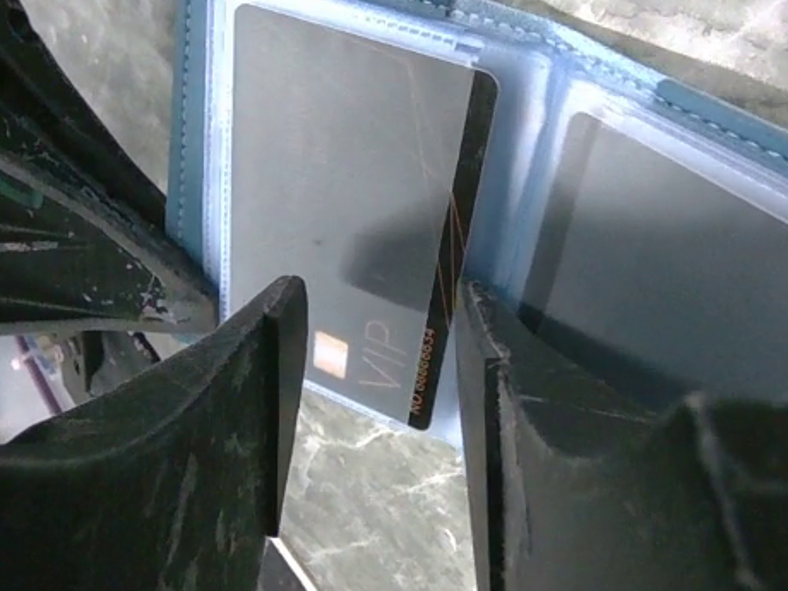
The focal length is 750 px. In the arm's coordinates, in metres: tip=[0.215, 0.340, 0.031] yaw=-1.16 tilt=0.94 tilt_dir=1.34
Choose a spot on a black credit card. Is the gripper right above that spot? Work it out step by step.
Black credit card: at (362, 115)
Where the gripper would land: (391, 290)
Error right in the picture ≈ -0.004 m
Error up in the picture ≈ 0.037 m
Picture right, in the arm's axes = (cos(yaw), sin(yaw)) = (cos(-1.16), sin(-1.16)) = (0.399, -0.917)
Picture up, in the arm's axes = (-sin(yaw), cos(yaw)) = (0.917, 0.399)
Move = error right × picture right + error up × picture up = -0.004 × (0.399, -0.917) + 0.037 × (0.917, 0.399) = (0.032, 0.018) m
Goal = tip + move = (0.215, 0.340) + (0.032, 0.018) = (0.247, 0.358) m
Distance to move = √(0.032² + 0.018²) = 0.037 m
Lined up (within 0.02 m)? 0.037 ≥ 0.02, so no
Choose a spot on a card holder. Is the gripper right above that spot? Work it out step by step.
Card holder: at (650, 218)
Where the gripper would land: (391, 290)
Error right in the picture ≈ 0.049 m
Error up in the picture ≈ 0.027 m
Picture right, in the arm's axes = (cos(yaw), sin(yaw)) = (cos(-1.16), sin(-1.16)) = (0.399, -0.917)
Picture up, in the arm's axes = (-sin(yaw), cos(yaw)) = (0.917, 0.399)
Move = error right × picture right + error up × picture up = 0.049 × (0.399, -0.917) + 0.027 × (0.917, 0.399) = (0.044, -0.034) m
Goal = tip + move = (0.215, 0.340) + (0.044, -0.034) = (0.259, 0.306) m
Distance to move = √(0.044² + (-0.034)²) = 0.056 m
Lined up (within 0.02 m)? 0.056 ≥ 0.02, so no
